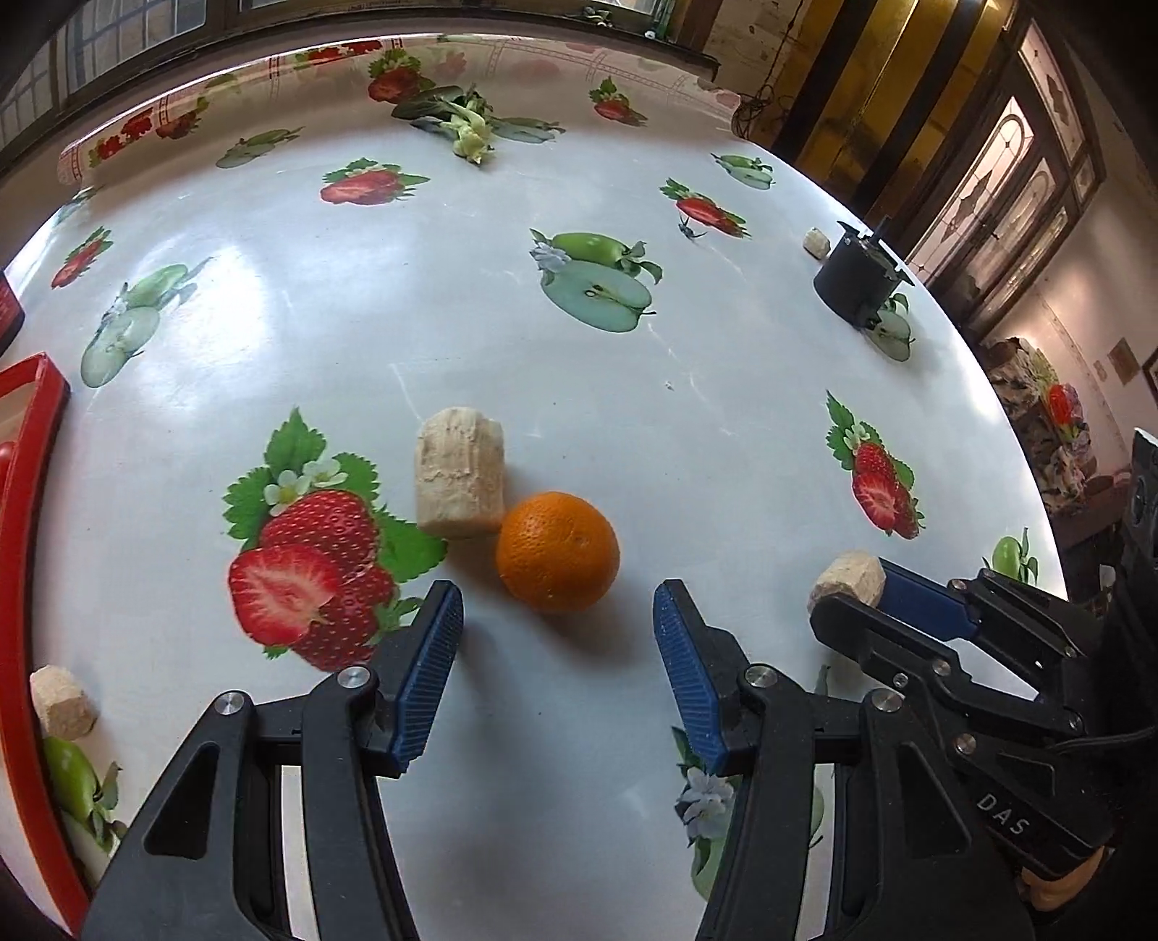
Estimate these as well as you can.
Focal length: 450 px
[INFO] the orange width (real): 3.4 cm
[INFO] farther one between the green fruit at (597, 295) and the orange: the green fruit
